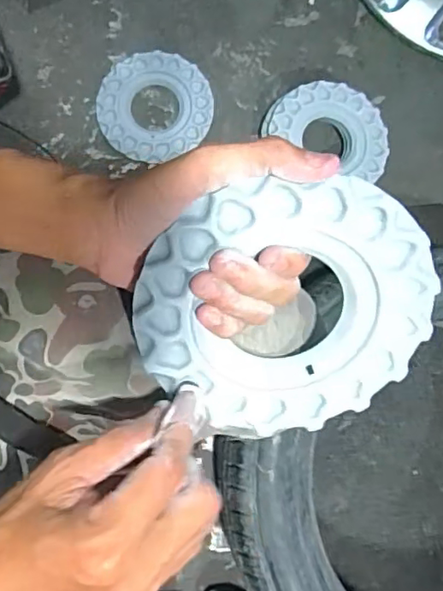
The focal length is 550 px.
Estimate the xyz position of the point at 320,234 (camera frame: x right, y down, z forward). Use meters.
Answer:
(0.050, -0.036, 0.296)

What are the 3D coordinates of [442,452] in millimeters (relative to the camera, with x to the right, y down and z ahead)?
(287, 197, 816)

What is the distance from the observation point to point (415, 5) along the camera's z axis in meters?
0.81

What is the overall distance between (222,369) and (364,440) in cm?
51.0

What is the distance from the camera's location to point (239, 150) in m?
0.26

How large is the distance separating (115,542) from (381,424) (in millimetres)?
585

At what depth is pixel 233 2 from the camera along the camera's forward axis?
30.88 inches

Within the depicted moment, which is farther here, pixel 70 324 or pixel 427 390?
pixel 427 390

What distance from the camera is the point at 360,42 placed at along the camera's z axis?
0.83m

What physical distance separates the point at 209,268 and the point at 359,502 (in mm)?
590

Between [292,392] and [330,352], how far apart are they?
0.108 ft

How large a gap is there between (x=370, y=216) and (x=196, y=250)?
93 millimetres

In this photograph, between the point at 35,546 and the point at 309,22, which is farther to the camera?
the point at 309,22

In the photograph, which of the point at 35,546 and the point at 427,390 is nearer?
the point at 35,546

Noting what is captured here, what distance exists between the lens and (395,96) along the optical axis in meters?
0.84

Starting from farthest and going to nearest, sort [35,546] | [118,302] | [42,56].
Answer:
1. [42,56]
2. [118,302]
3. [35,546]

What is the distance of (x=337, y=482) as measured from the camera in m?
0.79

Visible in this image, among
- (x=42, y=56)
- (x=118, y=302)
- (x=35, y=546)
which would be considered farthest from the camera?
(x=42, y=56)

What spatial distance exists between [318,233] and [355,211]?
2.1 centimetres

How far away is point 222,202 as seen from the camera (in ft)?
0.91

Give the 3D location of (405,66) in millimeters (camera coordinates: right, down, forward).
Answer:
(277, -358, 831)

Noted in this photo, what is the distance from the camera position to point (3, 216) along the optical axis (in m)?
0.29

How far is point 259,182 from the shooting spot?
0.28 meters
